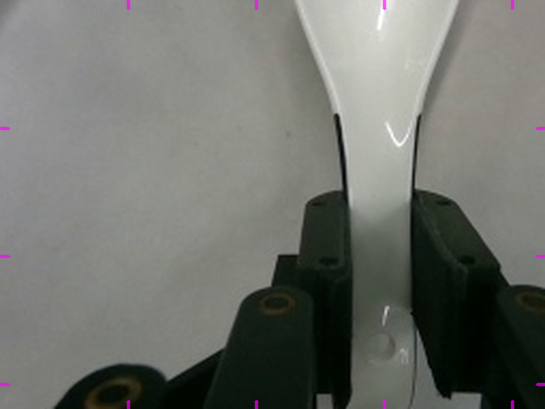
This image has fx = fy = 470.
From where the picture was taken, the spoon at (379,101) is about 8.8 cm away.
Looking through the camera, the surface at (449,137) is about 11.8 cm away.
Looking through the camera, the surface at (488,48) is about 11.9 cm away.
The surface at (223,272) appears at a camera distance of 12.0 cm.
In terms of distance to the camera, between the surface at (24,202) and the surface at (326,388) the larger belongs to the surface at (24,202).
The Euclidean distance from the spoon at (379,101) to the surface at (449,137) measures 4.0 cm.
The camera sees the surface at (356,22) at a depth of 8.7 cm.
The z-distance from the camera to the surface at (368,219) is 9.0 cm.
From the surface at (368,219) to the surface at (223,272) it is 4.6 cm.
